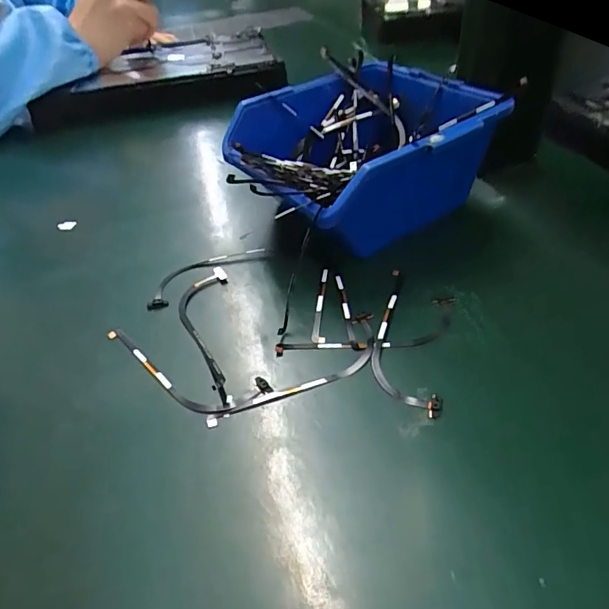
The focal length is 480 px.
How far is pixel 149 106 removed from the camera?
0.470 m

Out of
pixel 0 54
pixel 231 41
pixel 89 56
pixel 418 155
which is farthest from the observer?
pixel 231 41

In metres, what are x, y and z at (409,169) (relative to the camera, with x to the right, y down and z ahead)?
(0.048, -0.063, 0.222)

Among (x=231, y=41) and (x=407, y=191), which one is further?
(x=231, y=41)

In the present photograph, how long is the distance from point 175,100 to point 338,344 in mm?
368

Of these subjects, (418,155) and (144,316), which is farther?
(144,316)

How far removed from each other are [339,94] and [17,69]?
313 mm

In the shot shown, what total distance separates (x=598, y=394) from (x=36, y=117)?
1.680 feet

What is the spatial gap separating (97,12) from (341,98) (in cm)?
38.5

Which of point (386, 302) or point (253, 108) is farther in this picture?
point (253, 108)

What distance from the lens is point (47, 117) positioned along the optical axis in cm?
45.1

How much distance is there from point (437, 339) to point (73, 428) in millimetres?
160

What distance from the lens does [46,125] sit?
457 mm

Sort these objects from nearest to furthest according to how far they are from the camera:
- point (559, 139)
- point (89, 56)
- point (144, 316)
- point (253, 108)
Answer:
1. point (144, 316)
2. point (253, 108)
3. point (559, 139)
4. point (89, 56)

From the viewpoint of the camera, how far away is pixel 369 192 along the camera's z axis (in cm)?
21.7

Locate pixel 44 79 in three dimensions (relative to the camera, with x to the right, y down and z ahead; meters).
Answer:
(-0.234, -0.203, 0.433)

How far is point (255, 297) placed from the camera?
248mm

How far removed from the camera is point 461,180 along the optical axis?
10.17 inches

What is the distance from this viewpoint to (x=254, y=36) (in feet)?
1.810

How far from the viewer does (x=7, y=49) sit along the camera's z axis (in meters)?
0.431

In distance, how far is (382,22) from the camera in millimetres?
599

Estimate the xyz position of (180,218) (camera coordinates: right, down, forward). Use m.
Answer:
(-0.079, -0.054, 0.303)

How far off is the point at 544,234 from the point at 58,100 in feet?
1.415
